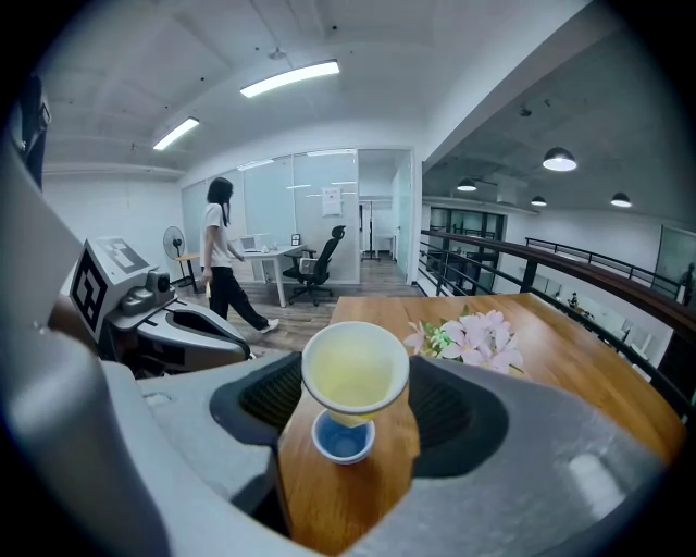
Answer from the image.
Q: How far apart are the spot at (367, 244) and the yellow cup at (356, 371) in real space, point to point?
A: Approximately 4.98m.
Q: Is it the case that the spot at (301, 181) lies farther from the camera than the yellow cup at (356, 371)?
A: Yes.
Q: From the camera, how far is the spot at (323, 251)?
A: Approximately 2.08m.
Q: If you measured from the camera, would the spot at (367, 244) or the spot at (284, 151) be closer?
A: The spot at (284, 151).
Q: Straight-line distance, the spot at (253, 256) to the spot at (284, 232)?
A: Approximately 1.06m.
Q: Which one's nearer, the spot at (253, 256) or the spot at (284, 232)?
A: The spot at (253, 256).
